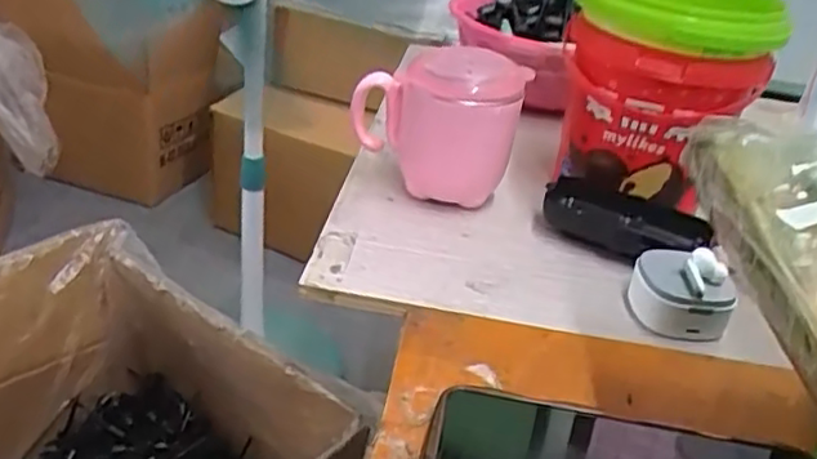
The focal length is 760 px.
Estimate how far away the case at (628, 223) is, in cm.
51.2
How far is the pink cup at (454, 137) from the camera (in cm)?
52.3
